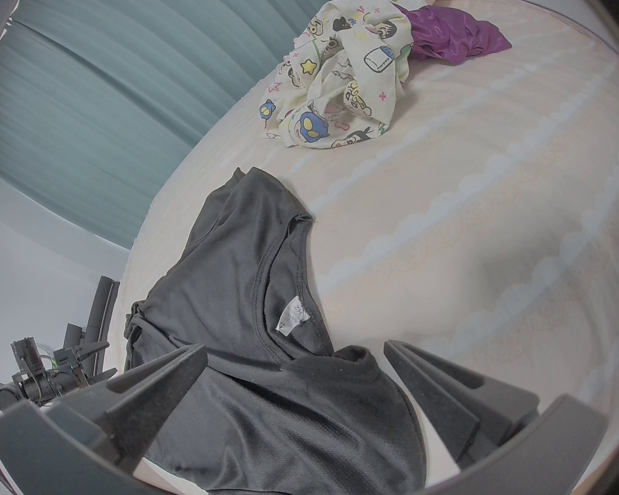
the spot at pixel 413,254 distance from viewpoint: 12.4cm.
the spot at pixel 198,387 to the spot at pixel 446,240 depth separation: 4.2cm.
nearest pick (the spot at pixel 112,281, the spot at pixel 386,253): The spot at pixel 386,253.
